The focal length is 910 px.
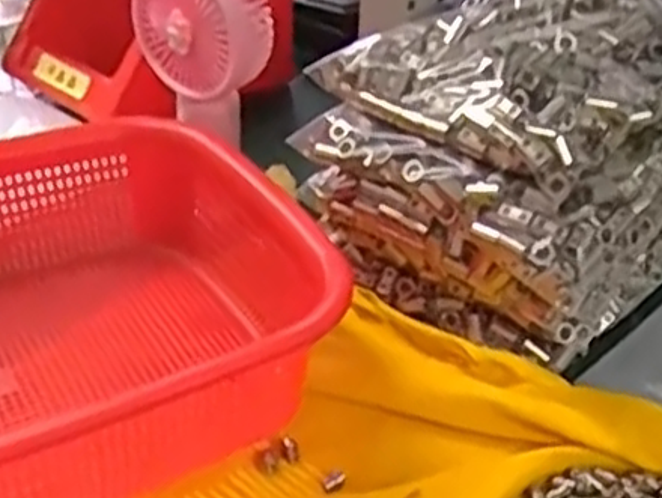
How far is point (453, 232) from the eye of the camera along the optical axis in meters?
0.408

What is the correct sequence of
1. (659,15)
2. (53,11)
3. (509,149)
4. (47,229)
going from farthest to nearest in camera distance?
(53,11)
(47,229)
(659,15)
(509,149)

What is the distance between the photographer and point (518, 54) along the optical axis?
1.353 feet

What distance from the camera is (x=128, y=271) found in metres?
0.481

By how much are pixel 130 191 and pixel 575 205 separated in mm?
235

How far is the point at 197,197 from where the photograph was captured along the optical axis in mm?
485

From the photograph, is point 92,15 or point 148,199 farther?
point 92,15

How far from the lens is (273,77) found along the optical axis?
0.650 meters

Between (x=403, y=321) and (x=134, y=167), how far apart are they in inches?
6.48

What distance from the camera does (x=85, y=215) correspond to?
48.7cm

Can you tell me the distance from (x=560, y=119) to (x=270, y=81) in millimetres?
305

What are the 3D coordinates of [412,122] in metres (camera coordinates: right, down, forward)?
(0.037, -0.057, 0.413)

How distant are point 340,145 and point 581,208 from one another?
0.382ft

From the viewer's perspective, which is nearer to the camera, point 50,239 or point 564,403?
point 564,403

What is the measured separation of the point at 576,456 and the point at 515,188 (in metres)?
0.118

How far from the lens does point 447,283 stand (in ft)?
1.419

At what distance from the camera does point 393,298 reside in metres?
0.457

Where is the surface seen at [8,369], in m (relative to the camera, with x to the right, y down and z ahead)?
(-0.146, 0.054, 0.411)

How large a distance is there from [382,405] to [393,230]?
86 mm

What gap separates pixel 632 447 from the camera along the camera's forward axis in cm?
39.0

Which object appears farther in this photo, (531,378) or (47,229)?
(47,229)

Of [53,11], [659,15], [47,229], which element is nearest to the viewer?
[659,15]

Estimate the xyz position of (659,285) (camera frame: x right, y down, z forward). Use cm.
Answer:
(17.9, 2.0, 49.3)
